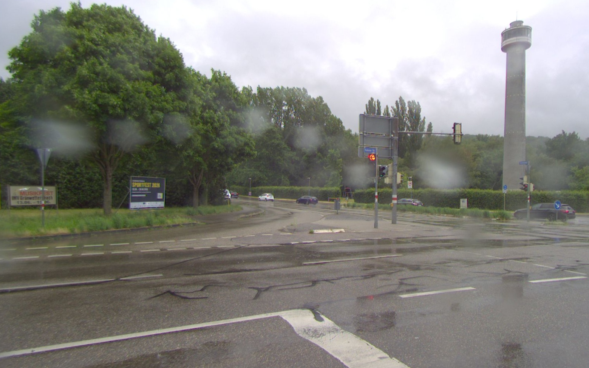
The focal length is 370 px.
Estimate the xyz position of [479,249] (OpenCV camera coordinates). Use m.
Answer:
(5.17, 1.76, 10.02)

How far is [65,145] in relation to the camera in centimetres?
2342

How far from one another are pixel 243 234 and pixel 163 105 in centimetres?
1106

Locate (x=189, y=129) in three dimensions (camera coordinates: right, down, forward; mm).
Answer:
(-6483, -3235, 23697)

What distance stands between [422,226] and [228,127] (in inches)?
686

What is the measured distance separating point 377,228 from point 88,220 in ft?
38.9

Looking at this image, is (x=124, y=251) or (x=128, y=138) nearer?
(x=124, y=251)

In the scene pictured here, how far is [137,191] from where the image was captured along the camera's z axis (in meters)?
26.7

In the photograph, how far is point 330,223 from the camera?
1837 centimetres

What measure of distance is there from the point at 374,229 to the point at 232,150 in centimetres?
1791

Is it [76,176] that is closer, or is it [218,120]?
[218,120]

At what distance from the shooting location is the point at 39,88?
18.7 metres

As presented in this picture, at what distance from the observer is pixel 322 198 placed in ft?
228

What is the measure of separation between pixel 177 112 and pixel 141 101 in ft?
7.52

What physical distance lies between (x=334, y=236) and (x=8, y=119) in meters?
18.8

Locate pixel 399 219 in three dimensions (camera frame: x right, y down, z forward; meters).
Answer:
(6.23, 2.05, 21.64)

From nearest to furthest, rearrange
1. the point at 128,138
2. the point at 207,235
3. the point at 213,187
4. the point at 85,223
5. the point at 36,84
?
the point at 207,235 → the point at 85,223 → the point at 36,84 → the point at 128,138 → the point at 213,187

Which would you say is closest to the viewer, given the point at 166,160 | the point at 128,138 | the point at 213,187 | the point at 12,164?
the point at 128,138

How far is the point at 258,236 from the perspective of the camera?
42.8 ft

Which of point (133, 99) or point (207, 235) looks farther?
point (133, 99)

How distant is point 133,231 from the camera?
16.6 meters

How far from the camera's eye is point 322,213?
2651 centimetres

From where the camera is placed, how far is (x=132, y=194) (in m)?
26.3
